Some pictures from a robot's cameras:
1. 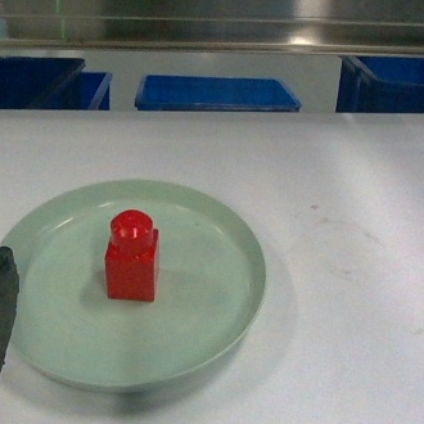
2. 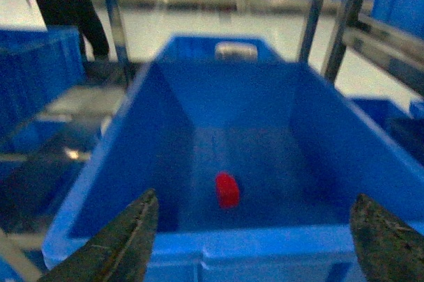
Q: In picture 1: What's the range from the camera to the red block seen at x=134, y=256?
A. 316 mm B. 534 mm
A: A
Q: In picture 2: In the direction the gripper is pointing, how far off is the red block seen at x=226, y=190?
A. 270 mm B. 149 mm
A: A
